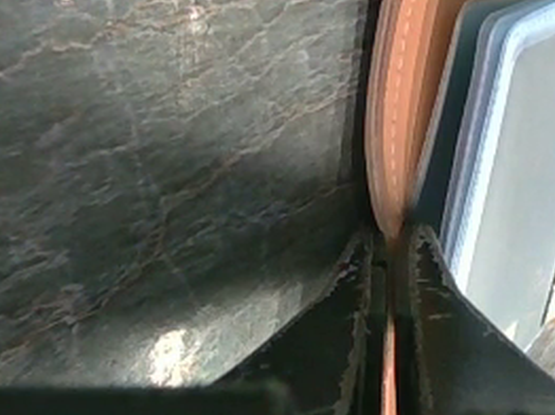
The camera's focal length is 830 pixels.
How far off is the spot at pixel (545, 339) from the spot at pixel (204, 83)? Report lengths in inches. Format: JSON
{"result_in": 6.3}
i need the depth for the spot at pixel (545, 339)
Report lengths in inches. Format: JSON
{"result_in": 9.3}
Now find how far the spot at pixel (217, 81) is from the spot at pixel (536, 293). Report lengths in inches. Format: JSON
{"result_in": 4.3}
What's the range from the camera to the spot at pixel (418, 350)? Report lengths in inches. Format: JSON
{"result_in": 3.6}
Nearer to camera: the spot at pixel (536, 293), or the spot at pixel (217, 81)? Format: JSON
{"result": "spot at pixel (217, 81)"}
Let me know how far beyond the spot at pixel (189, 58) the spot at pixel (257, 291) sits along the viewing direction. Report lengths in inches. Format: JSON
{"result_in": 1.2}
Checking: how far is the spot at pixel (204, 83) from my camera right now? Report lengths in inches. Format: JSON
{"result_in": 4.4}
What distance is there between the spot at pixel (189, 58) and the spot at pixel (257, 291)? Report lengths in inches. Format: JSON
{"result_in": 1.8}
